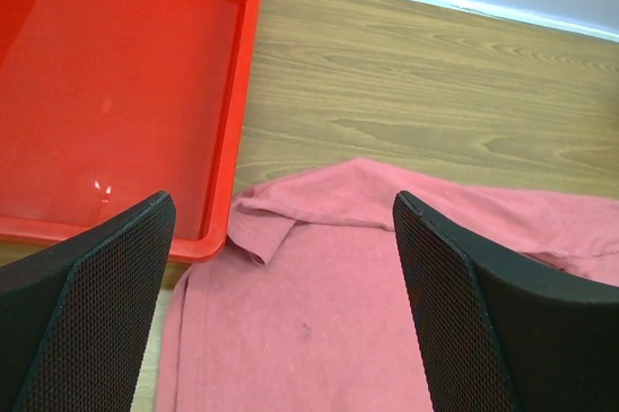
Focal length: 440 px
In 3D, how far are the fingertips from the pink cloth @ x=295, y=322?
About 10 inches.
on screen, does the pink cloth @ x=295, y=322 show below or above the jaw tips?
Below.
